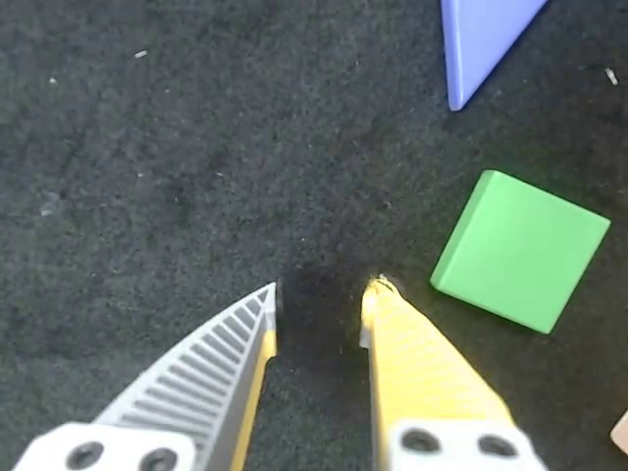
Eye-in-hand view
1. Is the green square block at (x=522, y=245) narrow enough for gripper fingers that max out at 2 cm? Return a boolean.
False
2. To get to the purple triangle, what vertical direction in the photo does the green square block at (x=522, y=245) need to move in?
up
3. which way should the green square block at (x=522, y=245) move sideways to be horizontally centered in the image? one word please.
left
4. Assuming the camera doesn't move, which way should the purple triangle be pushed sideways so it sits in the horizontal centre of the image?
left
